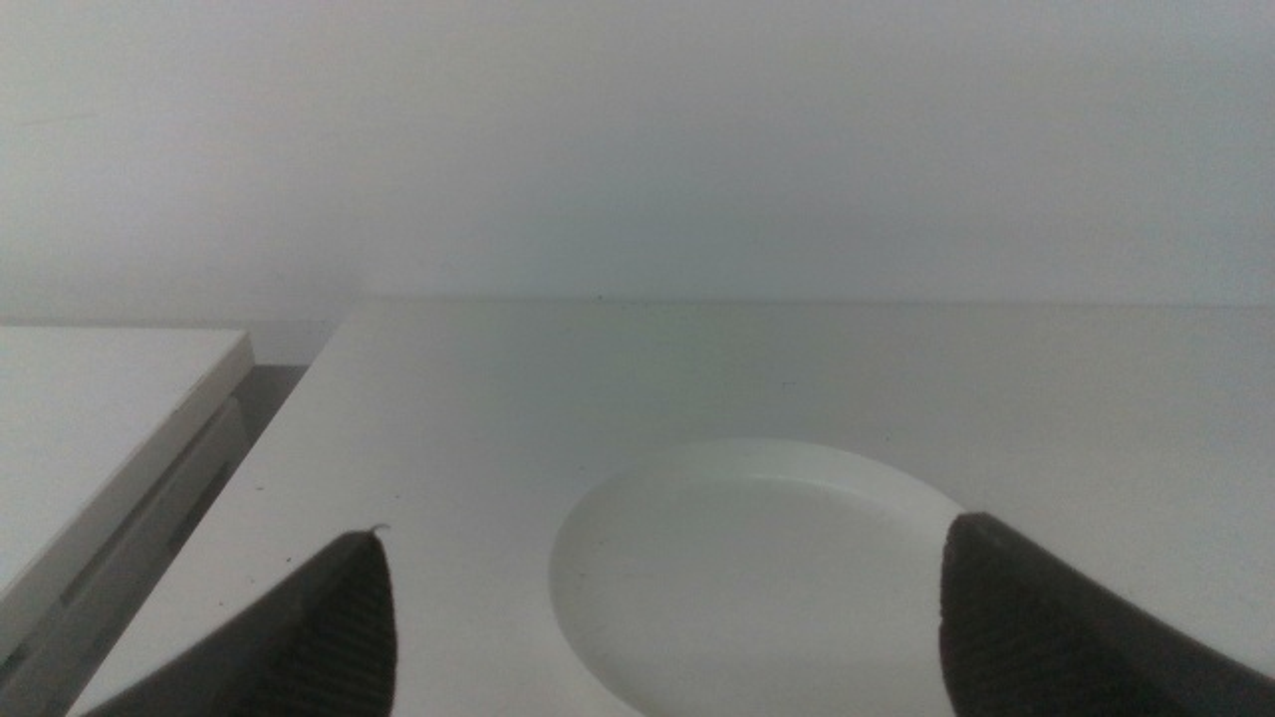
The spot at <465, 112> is 131 millimeters above the tabletop.
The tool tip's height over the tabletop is 174 millimeters.
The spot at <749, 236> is 48 millimeters above the tabletop.
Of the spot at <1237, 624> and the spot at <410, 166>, the spot at <1237, 624> is lower.
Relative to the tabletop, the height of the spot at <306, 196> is 73 millimeters.
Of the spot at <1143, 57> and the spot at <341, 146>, the spot at <341, 146> is lower.
